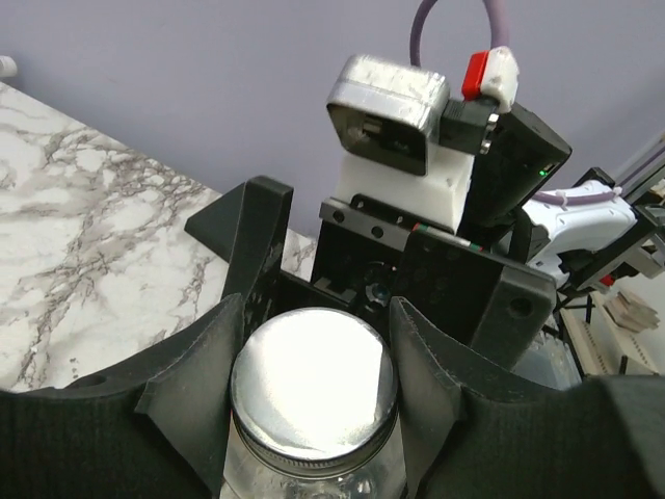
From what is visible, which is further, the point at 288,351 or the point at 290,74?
the point at 290,74

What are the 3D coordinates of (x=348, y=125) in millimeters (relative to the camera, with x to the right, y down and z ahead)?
(5, -52, 164)

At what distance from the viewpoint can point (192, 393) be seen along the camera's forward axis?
89 millimetres

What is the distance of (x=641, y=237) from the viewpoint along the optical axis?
41.3 centimetres

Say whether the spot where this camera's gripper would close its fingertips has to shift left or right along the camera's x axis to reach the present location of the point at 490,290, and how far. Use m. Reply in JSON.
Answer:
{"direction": "right", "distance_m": 0.069}

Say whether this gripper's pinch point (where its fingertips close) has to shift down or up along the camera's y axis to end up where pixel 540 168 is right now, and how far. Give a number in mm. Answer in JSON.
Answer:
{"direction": "up", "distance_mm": 64}

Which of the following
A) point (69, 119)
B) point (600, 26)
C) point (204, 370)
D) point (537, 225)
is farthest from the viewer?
point (69, 119)

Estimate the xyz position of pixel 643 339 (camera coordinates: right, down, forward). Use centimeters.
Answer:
(172.5, 47.5, 225.5)

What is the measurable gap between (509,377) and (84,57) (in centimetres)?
78.4

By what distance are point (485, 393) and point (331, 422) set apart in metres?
0.061

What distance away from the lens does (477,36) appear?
55.0 cm

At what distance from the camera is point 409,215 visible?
0.186 meters

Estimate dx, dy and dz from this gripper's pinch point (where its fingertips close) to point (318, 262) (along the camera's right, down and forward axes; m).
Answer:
(-0.003, -0.015, 0.068)

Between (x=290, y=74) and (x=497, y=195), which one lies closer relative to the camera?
(x=497, y=195)

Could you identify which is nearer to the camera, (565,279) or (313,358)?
(313,358)

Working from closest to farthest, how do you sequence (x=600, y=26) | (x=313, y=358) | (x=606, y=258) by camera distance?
(x=313, y=358)
(x=606, y=258)
(x=600, y=26)

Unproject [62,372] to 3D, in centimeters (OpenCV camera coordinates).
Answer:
(-28.1, 12.1, 41.3)

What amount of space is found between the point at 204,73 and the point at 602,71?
0.578 m

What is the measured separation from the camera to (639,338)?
7.418 feet

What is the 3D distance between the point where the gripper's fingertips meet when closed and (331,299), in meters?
0.056

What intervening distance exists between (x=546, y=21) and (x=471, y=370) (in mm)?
607

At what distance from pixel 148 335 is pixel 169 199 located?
0.823ft

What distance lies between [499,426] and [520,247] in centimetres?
26.0

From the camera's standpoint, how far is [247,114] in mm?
661

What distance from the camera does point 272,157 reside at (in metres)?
0.702

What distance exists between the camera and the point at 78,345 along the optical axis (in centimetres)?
43.8

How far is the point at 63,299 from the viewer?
462mm
